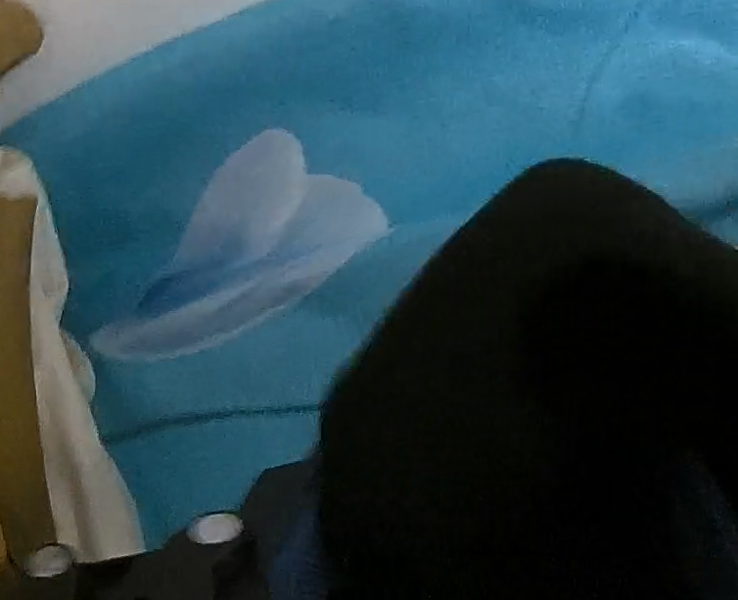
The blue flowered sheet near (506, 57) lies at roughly 255 millimetres from the camera.
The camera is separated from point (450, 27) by 250 millimetres.
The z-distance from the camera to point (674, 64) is 248 millimetres.
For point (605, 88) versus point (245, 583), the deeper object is point (605, 88).
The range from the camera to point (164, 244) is 282 millimetres.
